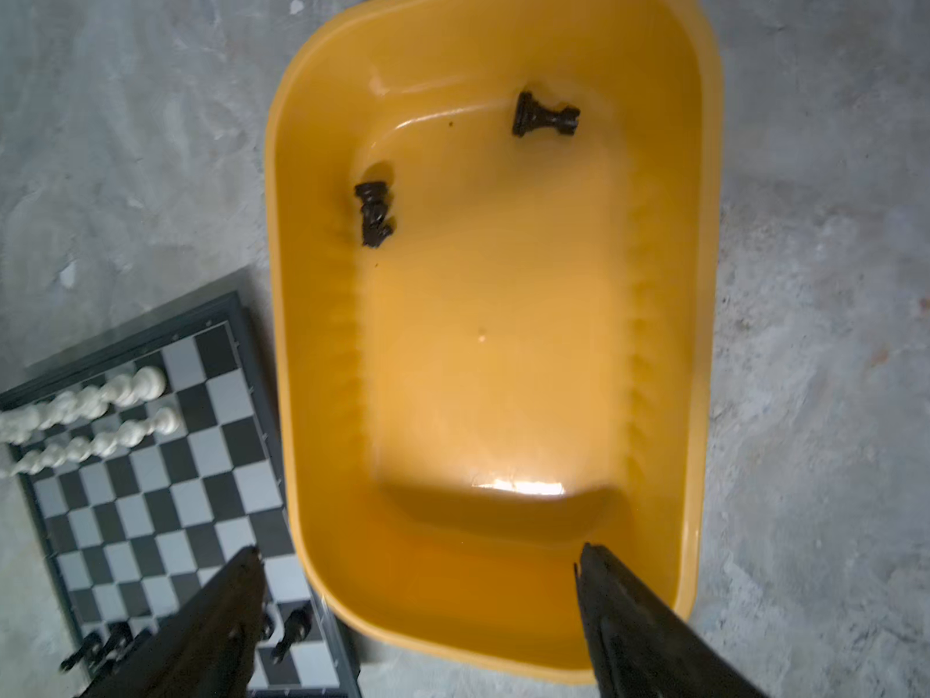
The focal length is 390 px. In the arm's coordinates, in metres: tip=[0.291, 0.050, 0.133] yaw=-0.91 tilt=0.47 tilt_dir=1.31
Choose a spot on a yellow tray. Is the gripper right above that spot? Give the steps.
Yellow tray: pixel (281, 303)
Spot straight below the gripper: (483, 418)
Offset right in the picture ≈ -0.081 m
Offset up in the picture ≈ 0.059 m
Picture right, in the arm's axes = (cos(yaw), sin(yaw)) = (cos(-0.91), sin(-0.91)) = (0.614, -0.790)
Picture up, in the arm's axes = (-sin(yaw), cos(yaw)) = (0.790, 0.614)
Move = offset right × picture right + offset up × picture up = -0.081 × (0.614, -0.790) + 0.059 × (0.790, 0.614) = (-0.003, 0.100) m
Goal = tip + move = (0.291, 0.050) + (-0.003, 0.100) = (0.288, 0.150) m
Length of the move = √((-0.003)² + 0.100²) = 0.100 m
Lined up (within 0.02 m)? 0.100 ≥ 0.02, so no
